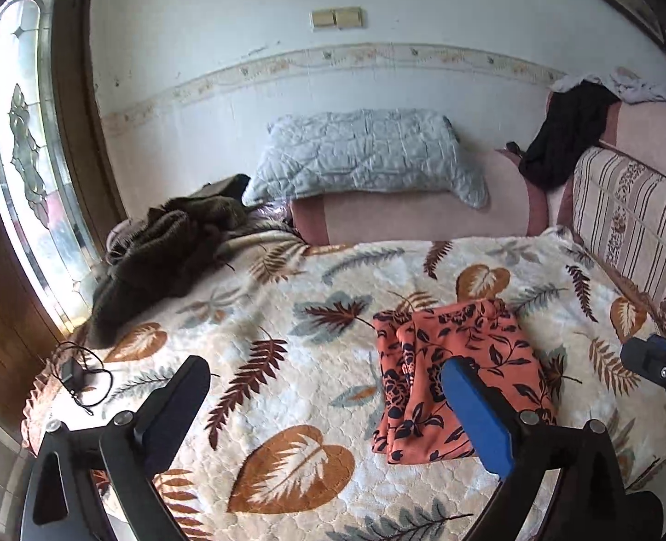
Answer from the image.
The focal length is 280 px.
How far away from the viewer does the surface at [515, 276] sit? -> Roughly 539 millimeters
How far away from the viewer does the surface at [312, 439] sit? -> Roughly 307 millimeters
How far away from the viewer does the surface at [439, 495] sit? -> Roughly 225 millimeters
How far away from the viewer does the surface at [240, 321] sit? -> Roughly 485 millimeters
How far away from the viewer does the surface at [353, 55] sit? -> Roughly 752 millimeters
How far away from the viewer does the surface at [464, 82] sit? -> Roughly 756 millimeters
